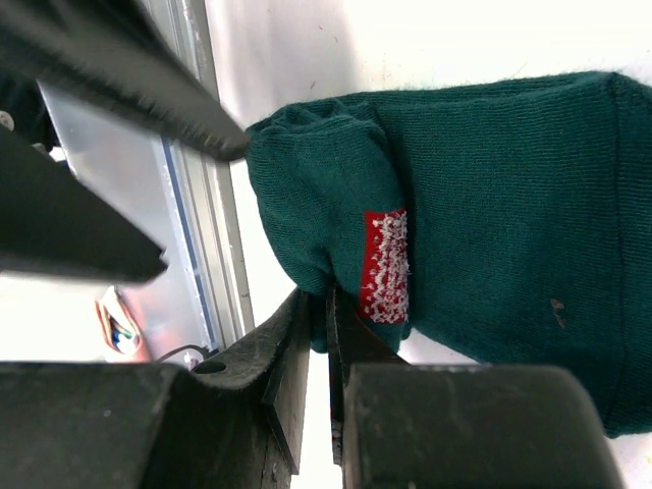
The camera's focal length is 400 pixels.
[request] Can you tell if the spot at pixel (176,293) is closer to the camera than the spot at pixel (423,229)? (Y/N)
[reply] N
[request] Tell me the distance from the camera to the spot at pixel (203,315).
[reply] approx. 14.0 inches
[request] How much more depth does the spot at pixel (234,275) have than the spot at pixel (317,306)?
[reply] approx. 5.4 inches
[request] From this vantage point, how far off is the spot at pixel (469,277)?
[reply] approx. 4.6 inches
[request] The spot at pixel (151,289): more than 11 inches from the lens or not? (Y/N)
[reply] Y
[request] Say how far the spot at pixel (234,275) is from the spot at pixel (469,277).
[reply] approx. 7.6 inches
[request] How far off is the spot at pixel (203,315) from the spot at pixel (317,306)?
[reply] approx. 9.7 inches
